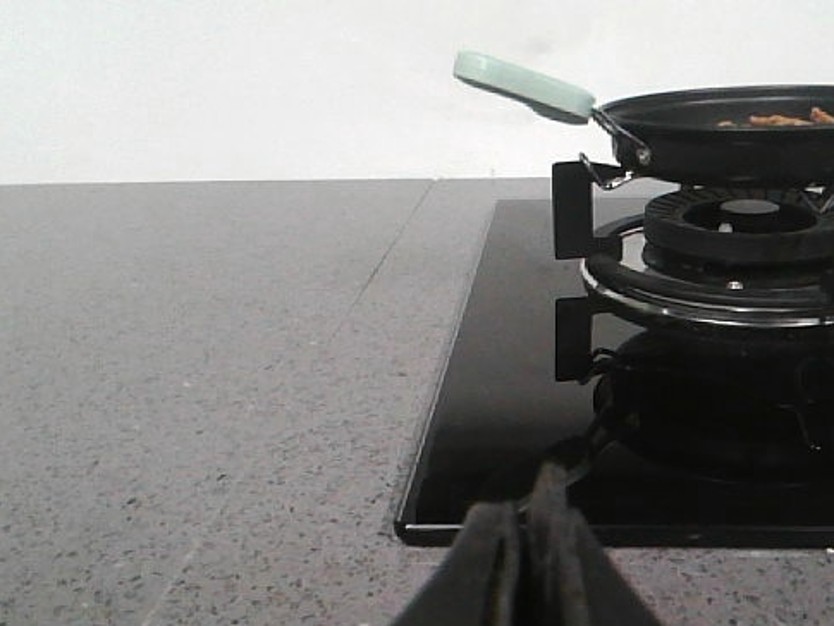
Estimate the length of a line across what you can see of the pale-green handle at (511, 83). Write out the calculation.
Actual size ~ 6.4 cm
Endpoints: (454, 62), (593, 113)
Apparent size = sqrt((593 - 454)**2 + (113 - 62)**2) = 148 px
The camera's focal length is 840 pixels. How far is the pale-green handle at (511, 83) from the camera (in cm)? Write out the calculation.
Depth = focal length * actual size / apparent size = 840 * 6.4 / 148 = 36.3 cm
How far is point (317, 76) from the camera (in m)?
0.680
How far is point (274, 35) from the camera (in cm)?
66.7
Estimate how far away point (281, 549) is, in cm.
25.0
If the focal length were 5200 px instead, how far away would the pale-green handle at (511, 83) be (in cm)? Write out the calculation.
Depth = focal length * actual size / apparent size = 5200 * 6.4 / 148 = 224.9 cm
